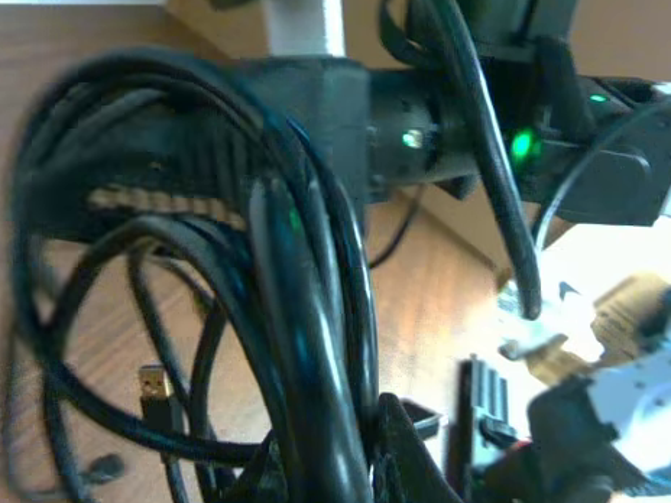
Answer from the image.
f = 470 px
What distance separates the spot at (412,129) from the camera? approx. 19.6 cm
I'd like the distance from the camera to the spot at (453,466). approx. 47.2 cm
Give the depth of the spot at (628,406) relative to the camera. approx. 33.3 cm
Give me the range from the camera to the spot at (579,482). approx. 34.7 cm
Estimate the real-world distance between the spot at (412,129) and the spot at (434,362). approx. 43.3 cm
